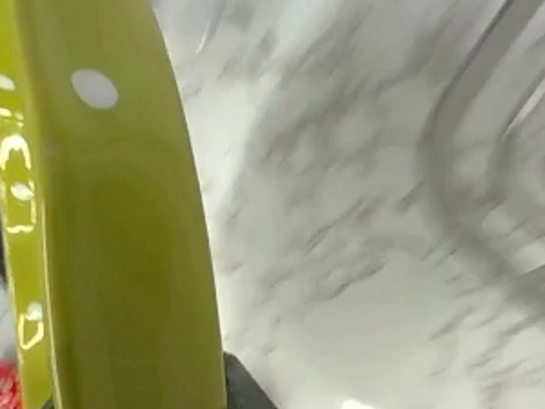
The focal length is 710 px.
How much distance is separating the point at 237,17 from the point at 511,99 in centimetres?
12.4

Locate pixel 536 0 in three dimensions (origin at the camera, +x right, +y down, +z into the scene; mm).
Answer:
(84, -65, 251)

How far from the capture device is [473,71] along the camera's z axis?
0.857 feet

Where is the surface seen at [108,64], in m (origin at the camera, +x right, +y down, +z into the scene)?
(-0.024, -0.021, 0.105)

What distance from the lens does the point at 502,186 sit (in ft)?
0.836

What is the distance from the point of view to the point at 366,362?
0.280 m

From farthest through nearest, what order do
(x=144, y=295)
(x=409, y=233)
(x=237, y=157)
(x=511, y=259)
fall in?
(x=237, y=157), (x=409, y=233), (x=511, y=259), (x=144, y=295)

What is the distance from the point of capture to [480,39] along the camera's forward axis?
261 mm

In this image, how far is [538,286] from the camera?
24.7 cm

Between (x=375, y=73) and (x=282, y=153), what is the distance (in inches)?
1.95

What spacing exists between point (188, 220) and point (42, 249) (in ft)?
0.072

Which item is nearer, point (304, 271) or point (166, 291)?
point (166, 291)

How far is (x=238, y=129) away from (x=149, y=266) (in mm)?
223

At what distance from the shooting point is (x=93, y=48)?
0.105 m

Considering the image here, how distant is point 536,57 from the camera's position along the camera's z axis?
0.250m

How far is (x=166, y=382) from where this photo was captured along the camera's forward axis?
0.097 meters

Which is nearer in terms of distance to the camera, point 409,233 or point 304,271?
point 409,233

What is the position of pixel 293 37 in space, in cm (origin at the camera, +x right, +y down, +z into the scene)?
(0.7, -6.8, 30.2)

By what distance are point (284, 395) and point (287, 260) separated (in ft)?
0.189

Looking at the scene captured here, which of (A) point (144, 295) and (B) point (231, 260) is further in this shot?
(B) point (231, 260)

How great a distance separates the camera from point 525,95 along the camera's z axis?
0.826ft

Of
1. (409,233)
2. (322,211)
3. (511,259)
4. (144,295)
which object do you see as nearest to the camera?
(144,295)

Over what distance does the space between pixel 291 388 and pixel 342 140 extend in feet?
0.342
